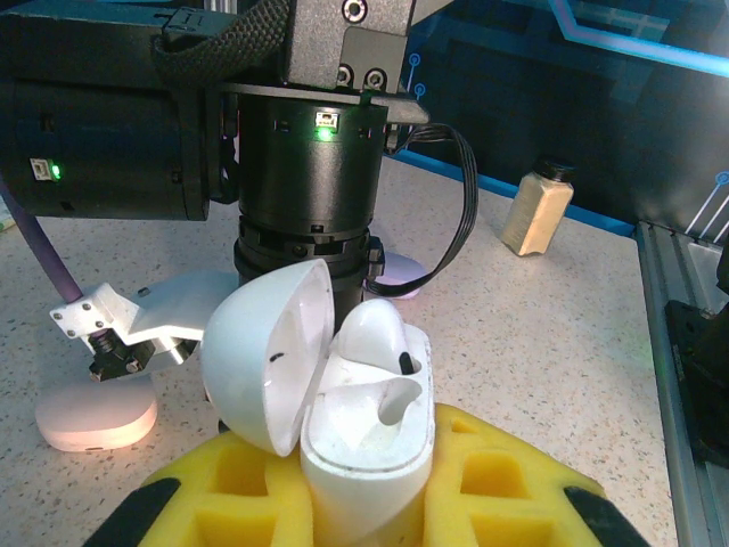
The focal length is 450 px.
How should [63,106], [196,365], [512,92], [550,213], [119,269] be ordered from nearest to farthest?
1. [63,106]
2. [196,365]
3. [119,269]
4. [550,213]
5. [512,92]

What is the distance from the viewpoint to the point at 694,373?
0.368 meters

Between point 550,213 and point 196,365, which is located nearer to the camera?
point 196,365

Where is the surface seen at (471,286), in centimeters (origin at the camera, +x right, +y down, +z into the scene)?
(10.4, 1.3, 43.3)

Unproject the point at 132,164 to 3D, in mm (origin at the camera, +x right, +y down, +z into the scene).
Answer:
(-74, -34, 140)

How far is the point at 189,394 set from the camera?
0.285 meters

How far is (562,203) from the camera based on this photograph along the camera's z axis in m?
0.460

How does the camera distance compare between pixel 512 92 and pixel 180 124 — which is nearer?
pixel 180 124

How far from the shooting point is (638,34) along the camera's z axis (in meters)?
0.537

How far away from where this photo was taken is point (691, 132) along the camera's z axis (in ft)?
1.837

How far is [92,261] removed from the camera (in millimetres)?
373

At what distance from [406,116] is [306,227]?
53mm

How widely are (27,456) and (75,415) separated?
1.44 inches

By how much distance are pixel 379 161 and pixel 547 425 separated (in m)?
0.240

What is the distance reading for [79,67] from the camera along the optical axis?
0.128 m

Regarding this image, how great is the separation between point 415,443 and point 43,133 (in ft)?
0.461

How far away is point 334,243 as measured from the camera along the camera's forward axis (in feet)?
0.563

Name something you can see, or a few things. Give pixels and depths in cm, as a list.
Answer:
- white bud (374, 332): 8.1 cm
- white charging case (365, 450): 6.1 cm
